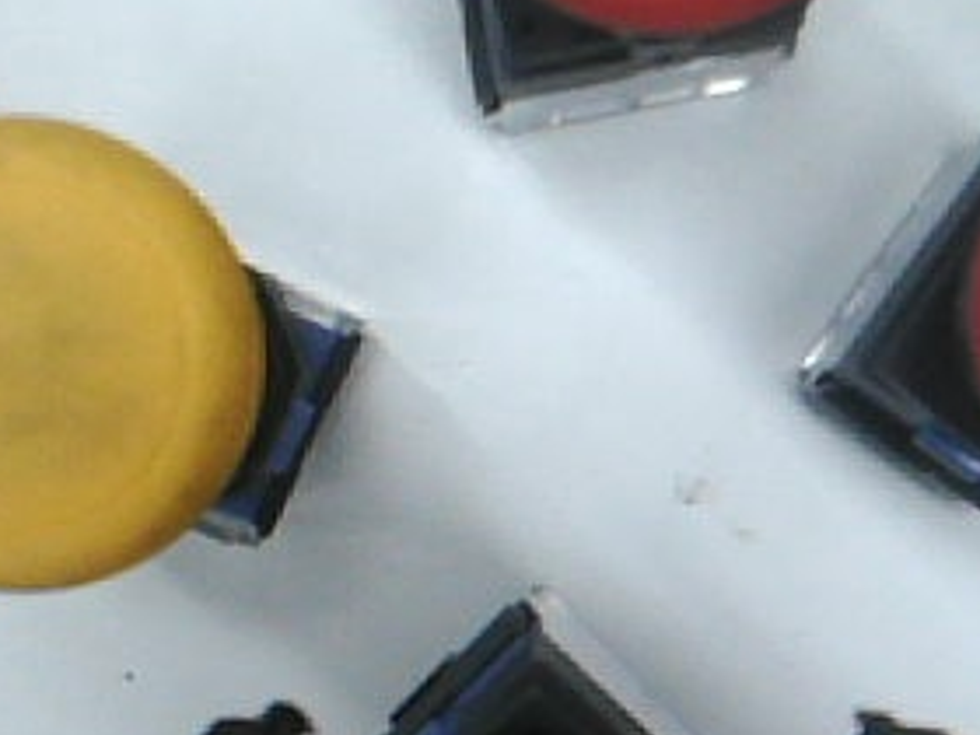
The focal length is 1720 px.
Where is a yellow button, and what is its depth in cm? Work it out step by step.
Position in the image: (22, 341)
Edge pixels: (21, 120), (21, 586)
Apparent span = 586 - 120 = 466 px
Physical span ≈ 3.7 cm
Depth = focal length · physical span / apparent span = 1720 · 3.7 / 466 = 13.7 cm
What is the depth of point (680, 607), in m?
0.217
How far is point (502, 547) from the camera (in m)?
0.216
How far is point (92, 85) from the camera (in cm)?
21.1
